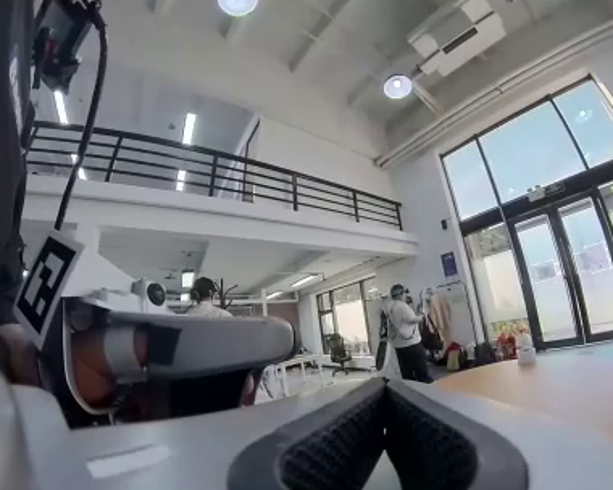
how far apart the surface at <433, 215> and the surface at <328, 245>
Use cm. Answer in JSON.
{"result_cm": 222.0}

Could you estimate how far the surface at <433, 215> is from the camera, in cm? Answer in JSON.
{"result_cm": 424.3}

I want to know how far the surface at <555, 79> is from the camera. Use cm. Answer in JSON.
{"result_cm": 218.2}

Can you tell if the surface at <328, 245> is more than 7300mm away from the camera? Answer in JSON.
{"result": false}

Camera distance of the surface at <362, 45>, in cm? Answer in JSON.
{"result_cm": 379.1}

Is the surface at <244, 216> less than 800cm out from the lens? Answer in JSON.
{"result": true}

